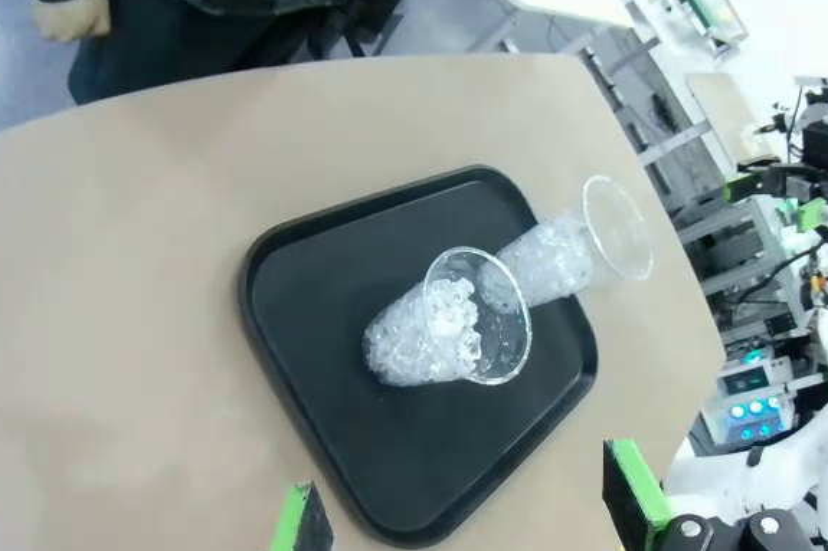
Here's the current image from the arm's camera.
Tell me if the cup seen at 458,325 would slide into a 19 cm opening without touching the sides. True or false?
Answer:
true
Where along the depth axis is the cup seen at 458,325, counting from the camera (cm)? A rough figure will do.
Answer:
35 cm
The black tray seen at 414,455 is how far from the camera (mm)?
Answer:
398 mm
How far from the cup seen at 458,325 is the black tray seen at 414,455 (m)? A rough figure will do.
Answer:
0.12 m
